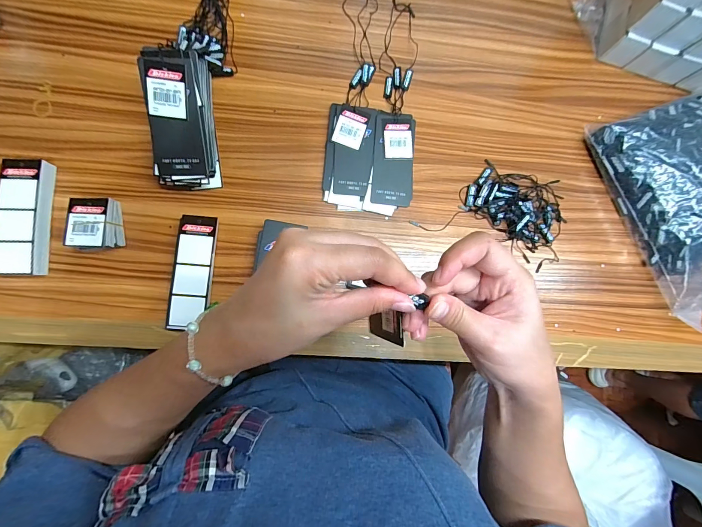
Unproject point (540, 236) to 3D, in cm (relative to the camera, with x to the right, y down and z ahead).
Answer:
(23.9, -3.5, 40.7)

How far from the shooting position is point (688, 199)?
38.0 cm

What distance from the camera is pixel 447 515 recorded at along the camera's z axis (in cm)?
20.6

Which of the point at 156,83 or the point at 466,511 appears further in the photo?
the point at 156,83

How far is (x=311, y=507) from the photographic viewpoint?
0.200 metres

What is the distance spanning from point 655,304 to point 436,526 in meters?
0.417

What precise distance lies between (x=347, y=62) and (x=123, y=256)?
355 millimetres

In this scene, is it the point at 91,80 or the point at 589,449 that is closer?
the point at 91,80

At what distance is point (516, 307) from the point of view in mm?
196

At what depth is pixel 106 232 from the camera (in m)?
0.332

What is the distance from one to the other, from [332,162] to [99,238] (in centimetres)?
25.9

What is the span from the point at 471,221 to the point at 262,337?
316 millimetres

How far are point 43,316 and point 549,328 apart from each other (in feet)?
1.902

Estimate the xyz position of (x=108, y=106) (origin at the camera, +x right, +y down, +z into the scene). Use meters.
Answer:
(-0.283, -0.183, 0.375)

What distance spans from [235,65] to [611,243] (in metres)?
0.536

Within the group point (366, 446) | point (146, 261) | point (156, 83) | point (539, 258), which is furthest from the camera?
point (539, 258)

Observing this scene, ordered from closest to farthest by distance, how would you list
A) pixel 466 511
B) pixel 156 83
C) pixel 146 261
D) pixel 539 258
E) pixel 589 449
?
pixel 466 511 → pixel 156 83 → pixel 146 261 → pixel 539 258 → pixel 589 449

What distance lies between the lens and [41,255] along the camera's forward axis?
1.109 feet

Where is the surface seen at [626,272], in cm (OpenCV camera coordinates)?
(36.0, 1.2, 41.9)

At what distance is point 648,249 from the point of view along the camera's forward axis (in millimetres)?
413

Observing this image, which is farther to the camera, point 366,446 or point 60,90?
point 60,90

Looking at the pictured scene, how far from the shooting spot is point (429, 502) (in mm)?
212

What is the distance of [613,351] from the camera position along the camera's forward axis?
1.336 feet
